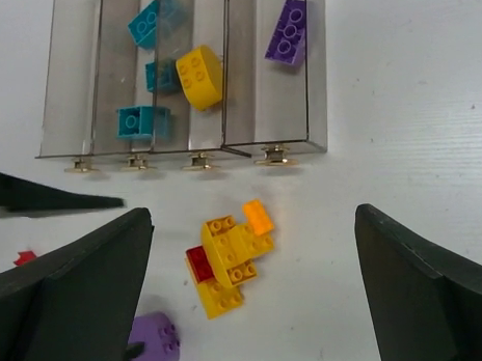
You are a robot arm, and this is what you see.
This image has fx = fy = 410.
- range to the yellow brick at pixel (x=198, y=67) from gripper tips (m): 0.29
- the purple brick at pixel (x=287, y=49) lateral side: right
